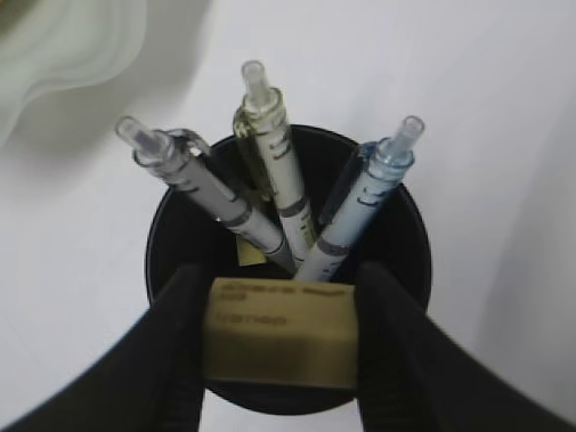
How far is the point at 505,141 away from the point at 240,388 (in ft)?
0.547

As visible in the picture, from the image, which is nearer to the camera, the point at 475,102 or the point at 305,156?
the point at 305,156

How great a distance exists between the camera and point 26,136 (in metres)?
0.261

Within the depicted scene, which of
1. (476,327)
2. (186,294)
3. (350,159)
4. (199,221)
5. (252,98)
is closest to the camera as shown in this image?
(186,294)

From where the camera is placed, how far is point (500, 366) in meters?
0.246

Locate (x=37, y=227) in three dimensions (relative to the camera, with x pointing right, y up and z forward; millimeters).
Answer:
(-115, -5, 259)

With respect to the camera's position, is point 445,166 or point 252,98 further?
point 445,166

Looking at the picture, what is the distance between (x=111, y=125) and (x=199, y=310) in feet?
0.592

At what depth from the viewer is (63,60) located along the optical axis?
26.3cm

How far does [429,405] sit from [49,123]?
0.238 meters

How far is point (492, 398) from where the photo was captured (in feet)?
0.240

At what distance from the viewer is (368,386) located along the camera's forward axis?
105mm

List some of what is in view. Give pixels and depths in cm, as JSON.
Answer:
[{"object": "tan eraser", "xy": [282, 332], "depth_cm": 10.5}]

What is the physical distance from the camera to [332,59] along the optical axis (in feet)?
0.859

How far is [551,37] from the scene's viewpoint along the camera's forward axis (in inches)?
10.14

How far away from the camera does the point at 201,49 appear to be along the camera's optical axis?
0.266 m

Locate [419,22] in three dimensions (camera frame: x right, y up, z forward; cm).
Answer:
(6.2, 9.1, 26.1)

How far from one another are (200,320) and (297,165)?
0.074 meters
